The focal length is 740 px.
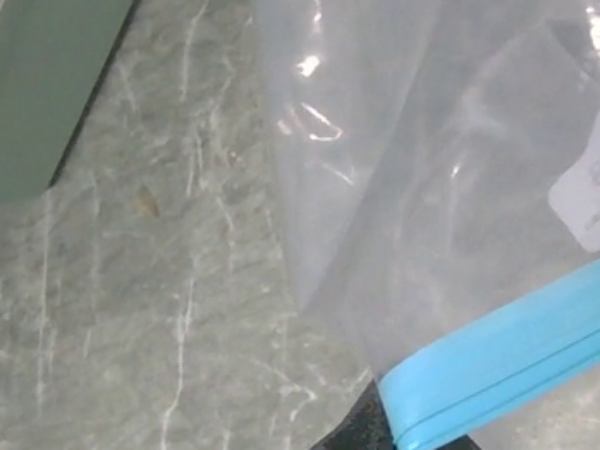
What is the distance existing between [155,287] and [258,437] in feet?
0.370

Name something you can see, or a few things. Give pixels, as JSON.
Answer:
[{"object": "zipper", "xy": [576, 325]}, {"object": "zip-top bag", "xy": [490, 85]}]

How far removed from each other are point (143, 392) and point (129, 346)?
0.031 m

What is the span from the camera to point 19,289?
52.8 centimetres

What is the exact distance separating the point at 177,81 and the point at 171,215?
0.259ft

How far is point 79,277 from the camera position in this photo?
1.664 feet

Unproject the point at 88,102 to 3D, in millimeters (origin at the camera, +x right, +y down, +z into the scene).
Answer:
(-123, -73, 488)

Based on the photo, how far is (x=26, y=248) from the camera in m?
0.522

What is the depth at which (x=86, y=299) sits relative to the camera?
50.7 cm

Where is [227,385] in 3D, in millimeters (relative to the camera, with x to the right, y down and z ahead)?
(-43, 100, 470)

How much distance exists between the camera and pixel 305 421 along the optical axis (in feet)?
1.478

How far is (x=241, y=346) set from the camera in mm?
463

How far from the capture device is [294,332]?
1.464 feet

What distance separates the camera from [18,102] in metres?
0.422

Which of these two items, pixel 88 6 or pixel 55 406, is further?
pixel 55 406

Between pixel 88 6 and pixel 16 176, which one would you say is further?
pixel 16 176

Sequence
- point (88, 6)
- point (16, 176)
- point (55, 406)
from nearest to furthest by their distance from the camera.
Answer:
point (88, 6) < point (16, 176) < point (55, 406)
